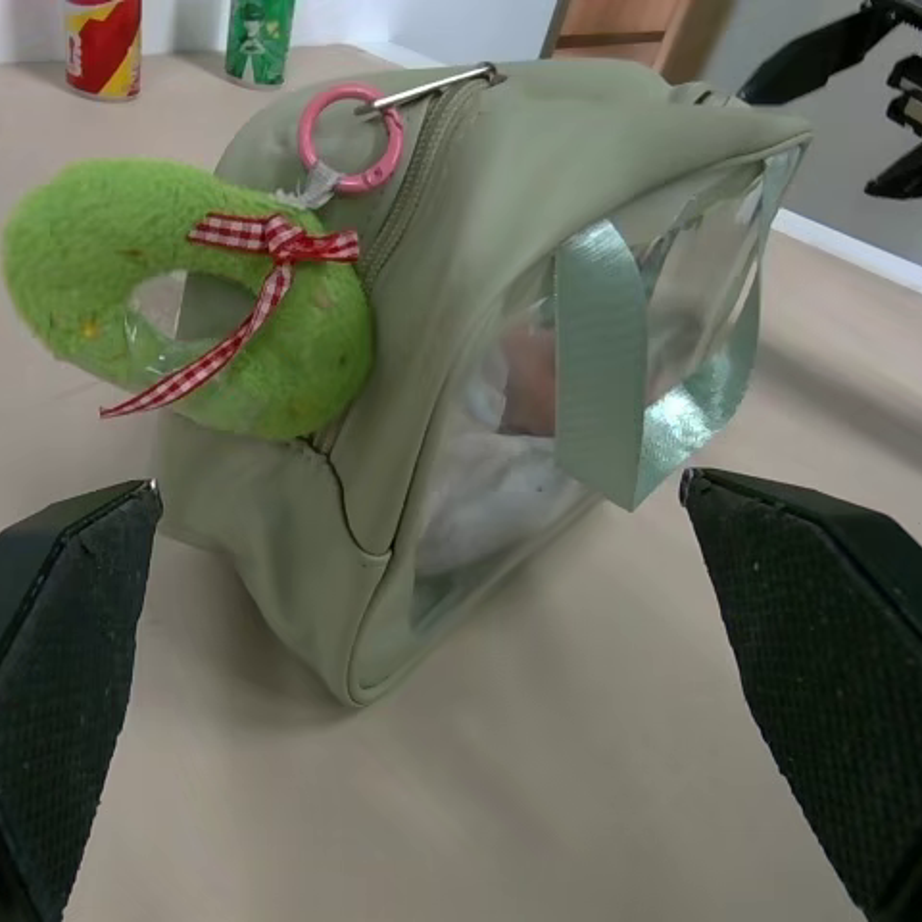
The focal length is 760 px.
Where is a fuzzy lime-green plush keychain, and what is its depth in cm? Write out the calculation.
Position in the image: (112, 225)
Opposite edges: (5, 266), (371, 324)
Size in pixels = sqrt((371 - 5)**2 + (324 - 266)**2) = 371 px
Physical size ~ 8.1 cm
Depth = focal length * physical size / size in pixels = 760 * 8.1 / 371 = 16.6 cm
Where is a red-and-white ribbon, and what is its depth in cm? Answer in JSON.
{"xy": [273, 235], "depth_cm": 16.1}
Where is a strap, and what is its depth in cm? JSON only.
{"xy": [619, 446], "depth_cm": 19.8}
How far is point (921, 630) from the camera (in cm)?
6.2
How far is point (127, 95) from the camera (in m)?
0.594
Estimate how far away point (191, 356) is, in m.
0.173
